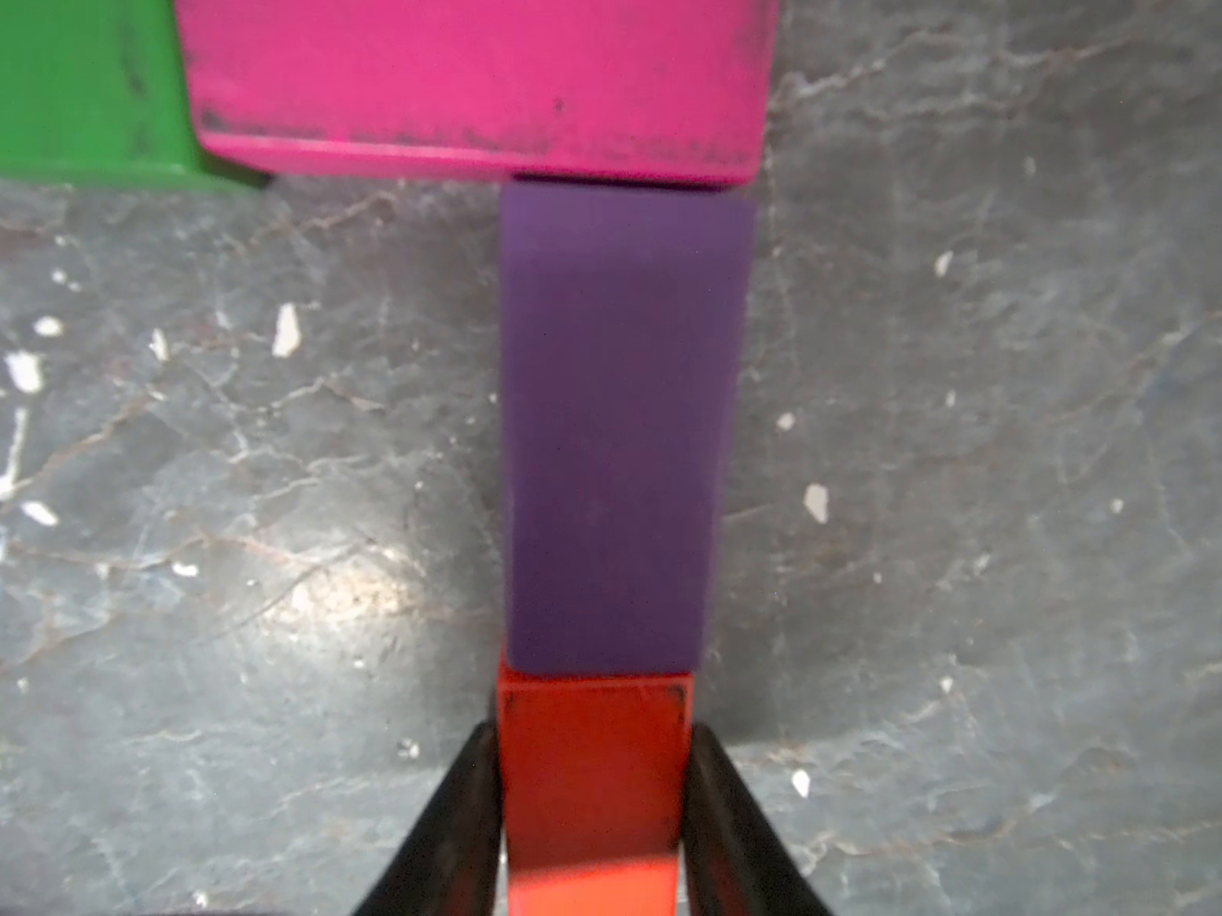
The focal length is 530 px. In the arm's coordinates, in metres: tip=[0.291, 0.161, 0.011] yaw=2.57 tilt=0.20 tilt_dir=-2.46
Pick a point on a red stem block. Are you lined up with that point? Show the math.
Red stem block: pixel (590, 782)
Going straight down, the gripper lands at: (603, 746)
Gap right in the image ~ -0.002 m
Gap up in the image ~ 0.007 m (measured in the arm's xy plane; from this camera angle, the point appears below the landing spot)
Image right, in the arm's axes = (cos(yaw), sin(yaw)) = (cos(2.57), sin(2.57)) = (-0.841, 0.541)
Image up, in the arm's axes = (-sin(yaw), cos(yaw)) = (-0.541, -0.841)
Move = gap right * image right + gap up * image up = -0.002 * (-0.841, 0.541) + 0.007 * (-0.541, -0.841) = (-0.002, -0.007) m
Goal = tip + move = (0.291, 0.161) + (-0.002, -0.007) = (0.289, 0.154) m
Length of the move = sqrt((-0.002)**2 + (-0.007)**2) = 0.007 m
Lined up (within 0.02 m)? 0.007 < 0.02, so yes
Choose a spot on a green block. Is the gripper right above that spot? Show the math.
Green block: pixel (35, 71)
Going straight down, the gripper lands at: (603, 746)
Gap right in the image ~ -0.056 m
Gap up in the image ~ 0.093 m
Image right, in the arm's axes = (cos(yaw), sin(yaw)) = (cos(2.57), sin(2.57)) = (-0.841, 0.541)
Image up, in the arm's axes = (-sin(yaw), cos(yaw)) = (-0.541, -0.841)
Move = gap right * image right + gap up * image up = -0.056 * (-0.841, 0.541) + 0.093 * (-0.541, -0.841) = (-0.003, -0.109) m
Goal = tip + move = (0.291, 0.161) + (-0.003, -0.109) = (0.288, 0.052) m
Length of the move = sqrt((-0.003)**2 + (-0.109)**2) = 0.109 m
Lined up (within 0.02 m)? 0.109 >= 0.02, so no
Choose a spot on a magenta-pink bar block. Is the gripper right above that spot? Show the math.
Magenta-pink bar block: pixel (477, 63)
Going straight down, the gripper lands at: (603, 746)
Gap right in the image ~ -0.013 m
Gap up in the image ~ 0.095 m
Image right, in the arm's axes = (cos(yaw), sin(yaw)) = (cos(2.57), sin(2.57)) = (-0.841, 0.541)
Image up, in the arm's axes = (-sin(yaw), cos(yaw)) = (-0.541, -0.841)
Move = gap right * image right + gap up * image up = -0.013 * (-0.841, 0.541) + 0.095 * (-0.541, -0.841) = (-0.040, -0.087) m
Goal = tip + move = (0.291, 0.161) + (-0.040, -0.087) = (0.251, 0.074) m
Length of the move = sqrt((-0.040)**2 + (-0.087)**2) = 0.096 m
Lined up (within 0.02 m)? 0.096 >= 0.02, so no
